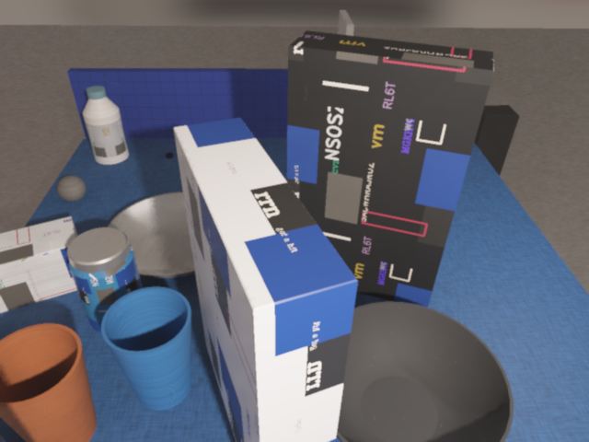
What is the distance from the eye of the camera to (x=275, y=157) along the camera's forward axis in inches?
35.30

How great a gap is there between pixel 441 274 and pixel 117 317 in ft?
1.38

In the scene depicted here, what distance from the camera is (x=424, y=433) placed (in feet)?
1.50

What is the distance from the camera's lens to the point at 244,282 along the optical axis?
0.24m

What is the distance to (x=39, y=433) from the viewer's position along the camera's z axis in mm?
396

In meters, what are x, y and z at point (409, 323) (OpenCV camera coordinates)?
(0.129, 0.114, 0.519)

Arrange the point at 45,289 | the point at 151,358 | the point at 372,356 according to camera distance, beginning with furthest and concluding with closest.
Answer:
1. the point at 45,289
2. the point at 372,356
3. the point at 151,358

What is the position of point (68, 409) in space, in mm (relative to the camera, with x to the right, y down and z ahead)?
(-193, 161, 399)

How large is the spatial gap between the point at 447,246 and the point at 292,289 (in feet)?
1.69

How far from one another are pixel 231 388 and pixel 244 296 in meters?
0.18

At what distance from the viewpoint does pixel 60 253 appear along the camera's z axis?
0.57 m

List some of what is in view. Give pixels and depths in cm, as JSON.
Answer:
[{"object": "bowl", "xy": [421, 379], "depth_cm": 50.5}, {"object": "bottle", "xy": [104, 127], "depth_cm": 82.0}, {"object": "box", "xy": [383, 150], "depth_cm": 48.4}]

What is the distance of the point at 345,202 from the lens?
0.54 meters

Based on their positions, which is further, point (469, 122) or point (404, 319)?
point (404, 319)

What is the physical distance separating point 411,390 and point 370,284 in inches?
5.70

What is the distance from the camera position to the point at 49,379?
45.3 centimetres

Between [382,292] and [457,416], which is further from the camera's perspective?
[382,292]

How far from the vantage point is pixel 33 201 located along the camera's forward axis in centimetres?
219.9
